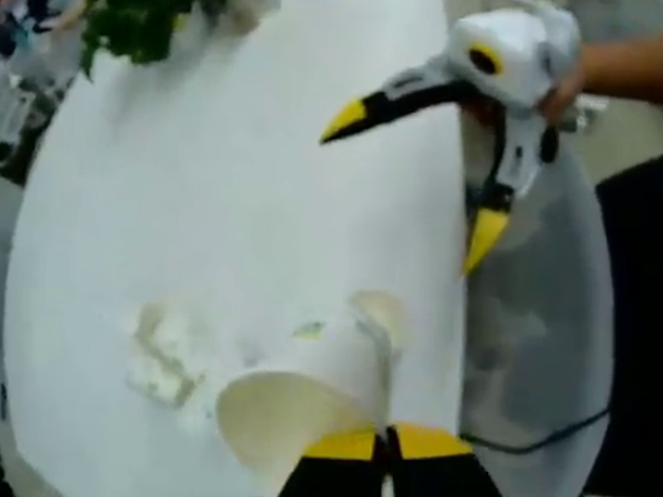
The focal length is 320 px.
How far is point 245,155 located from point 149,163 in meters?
0.213

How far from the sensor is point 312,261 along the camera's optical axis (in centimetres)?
41.4

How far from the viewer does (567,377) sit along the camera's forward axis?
0.232 metres

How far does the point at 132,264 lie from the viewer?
0.463 m

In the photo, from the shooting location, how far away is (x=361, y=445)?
0.082m

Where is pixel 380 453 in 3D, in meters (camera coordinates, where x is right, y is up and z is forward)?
(0.014, -0.065, 0.085)

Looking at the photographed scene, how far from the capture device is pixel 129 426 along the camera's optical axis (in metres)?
0.397

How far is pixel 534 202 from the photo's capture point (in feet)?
1.032

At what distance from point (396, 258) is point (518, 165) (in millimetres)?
226

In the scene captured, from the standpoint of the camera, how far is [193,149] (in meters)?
0.499

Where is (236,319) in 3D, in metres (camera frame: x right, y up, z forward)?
(-0.131, -0.093, 0.411)

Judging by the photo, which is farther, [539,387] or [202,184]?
[202,184]

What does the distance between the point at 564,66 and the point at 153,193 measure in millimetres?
577

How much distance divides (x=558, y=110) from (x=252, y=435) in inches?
11.67

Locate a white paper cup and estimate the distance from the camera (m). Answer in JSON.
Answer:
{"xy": [301, 404], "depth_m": 0.091}

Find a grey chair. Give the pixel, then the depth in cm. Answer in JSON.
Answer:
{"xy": [531, 327], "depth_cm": 29.5}

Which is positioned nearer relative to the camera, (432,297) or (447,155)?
(432,297)

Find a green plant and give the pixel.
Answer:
[160,0]

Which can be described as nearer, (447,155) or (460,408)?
(460,408)

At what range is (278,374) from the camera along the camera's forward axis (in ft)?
0.304
